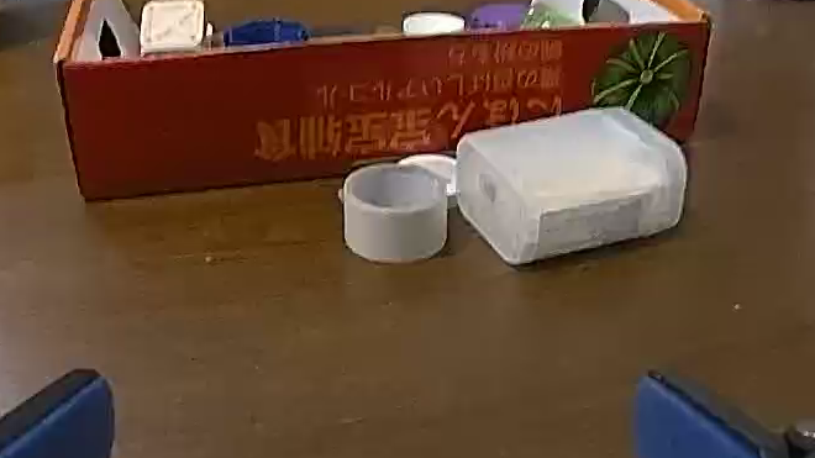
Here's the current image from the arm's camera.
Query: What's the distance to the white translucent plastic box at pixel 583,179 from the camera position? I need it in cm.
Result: 37.6 cm
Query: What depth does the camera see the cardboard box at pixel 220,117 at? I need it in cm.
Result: 42.5 cm
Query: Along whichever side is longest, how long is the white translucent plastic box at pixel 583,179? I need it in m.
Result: 0.101 m
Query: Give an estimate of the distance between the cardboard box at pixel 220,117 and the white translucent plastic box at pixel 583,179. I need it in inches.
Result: 6.6 in
